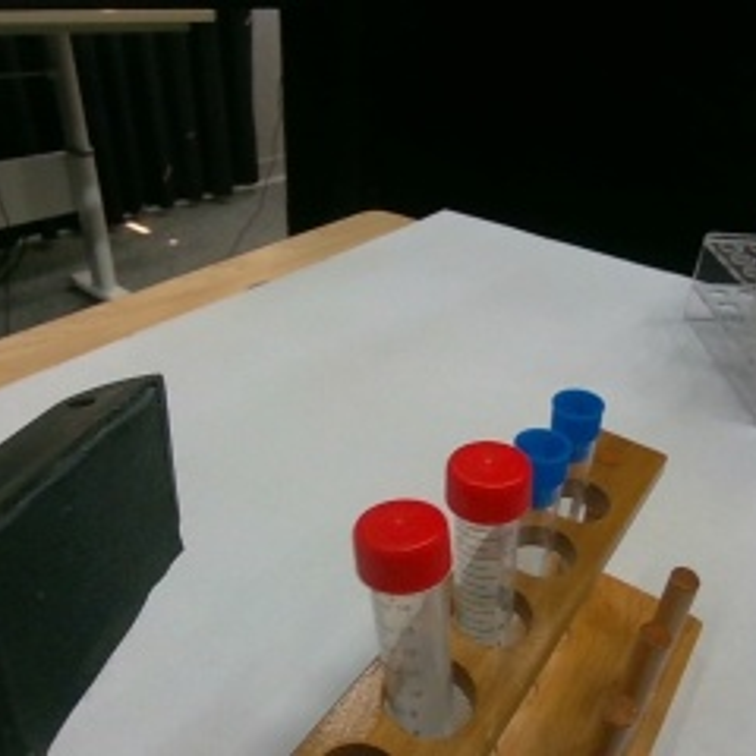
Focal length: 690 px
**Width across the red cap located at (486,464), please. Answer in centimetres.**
about 2.0 cm

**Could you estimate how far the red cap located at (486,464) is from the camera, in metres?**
about 0.166 m

